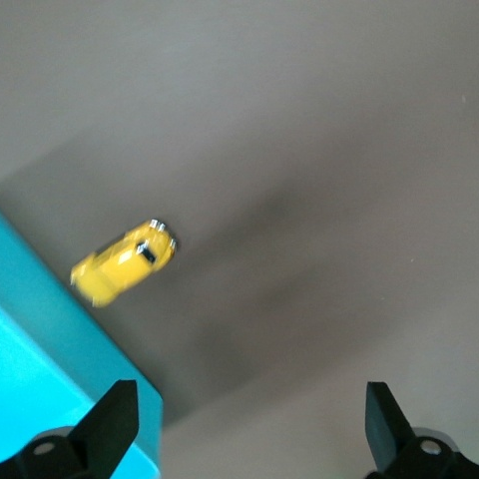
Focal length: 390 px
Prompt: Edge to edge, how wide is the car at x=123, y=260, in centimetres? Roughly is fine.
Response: 5

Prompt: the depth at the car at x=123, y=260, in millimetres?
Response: 369

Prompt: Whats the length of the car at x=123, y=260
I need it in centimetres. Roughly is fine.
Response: 11

